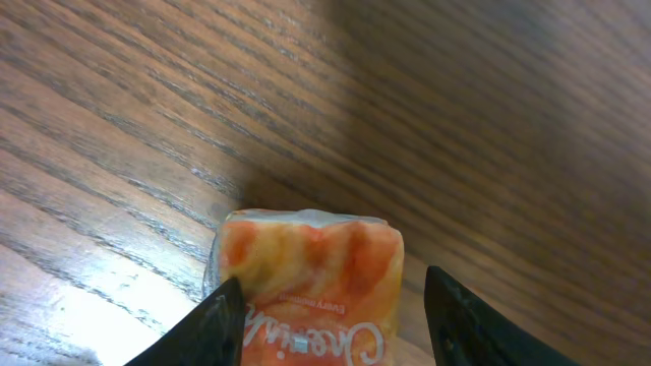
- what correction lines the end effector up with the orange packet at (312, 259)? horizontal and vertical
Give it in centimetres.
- left: 0.2 cm / up: 1.4 cm
